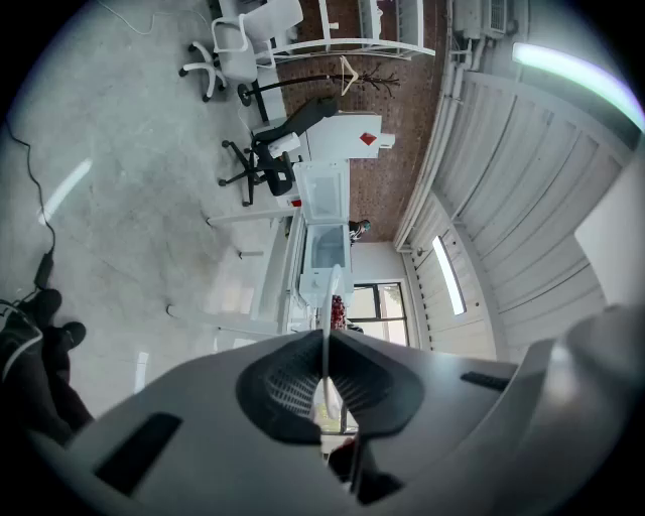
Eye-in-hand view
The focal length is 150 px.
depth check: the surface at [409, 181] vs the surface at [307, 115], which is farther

surface at [409, 181]

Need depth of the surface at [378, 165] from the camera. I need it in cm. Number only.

228.3

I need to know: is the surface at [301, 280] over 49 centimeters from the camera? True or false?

True

